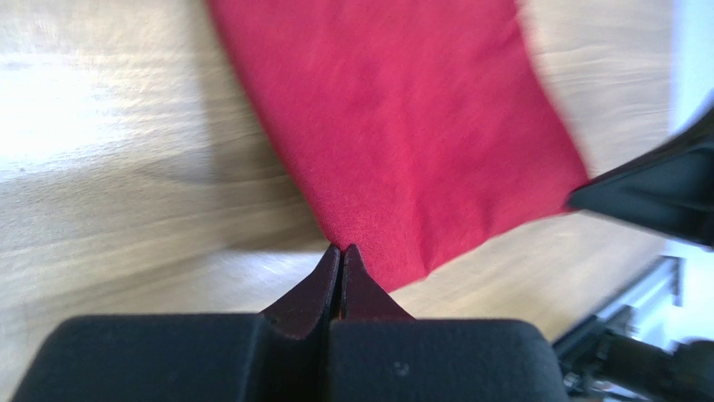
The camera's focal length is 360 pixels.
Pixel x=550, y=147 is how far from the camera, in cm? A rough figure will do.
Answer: 29 centimetres
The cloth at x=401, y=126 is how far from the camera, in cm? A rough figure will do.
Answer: 25 centimetres
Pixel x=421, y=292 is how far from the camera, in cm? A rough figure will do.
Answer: 29 centimetres
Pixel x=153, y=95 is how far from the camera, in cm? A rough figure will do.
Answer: 17 centimetres
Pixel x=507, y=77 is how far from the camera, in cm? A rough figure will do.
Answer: 30 centimetres
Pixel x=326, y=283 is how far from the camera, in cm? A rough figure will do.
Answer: 10 centimetres
